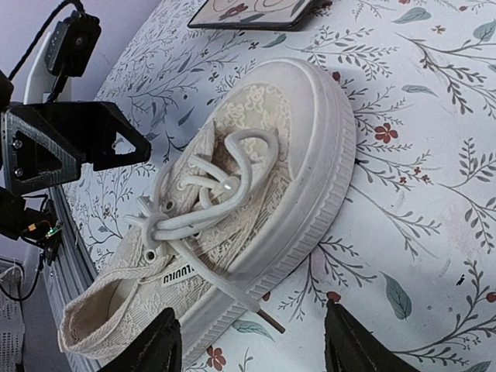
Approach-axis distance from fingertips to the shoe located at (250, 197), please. Close to 4.9 centimeters.
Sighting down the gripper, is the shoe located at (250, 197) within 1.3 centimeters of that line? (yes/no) No.
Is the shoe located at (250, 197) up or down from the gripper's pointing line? You'd move up.
